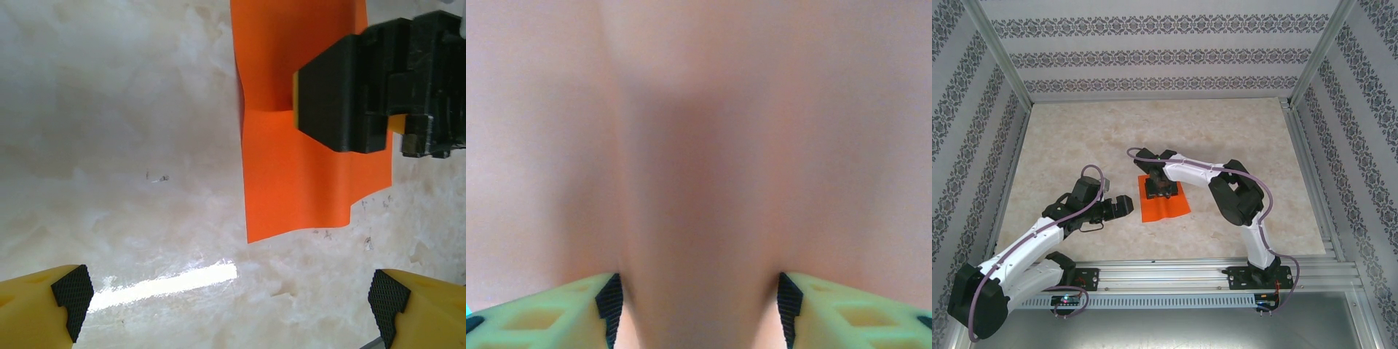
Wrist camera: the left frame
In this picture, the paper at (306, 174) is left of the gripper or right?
To grasp the paper at (306, 174), the jaws have to slide right.
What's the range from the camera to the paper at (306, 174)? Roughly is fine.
Looking through the camera, the paper at (306, 174) is about 223 millimetres away.
